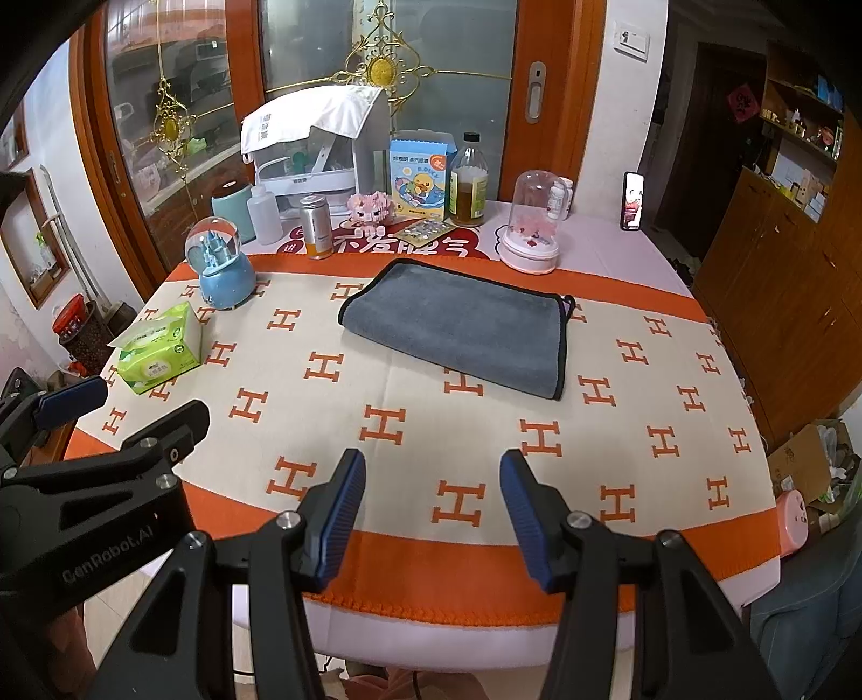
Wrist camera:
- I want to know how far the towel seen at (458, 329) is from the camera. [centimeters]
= 43.0
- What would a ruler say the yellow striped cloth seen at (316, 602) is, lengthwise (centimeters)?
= Not visible
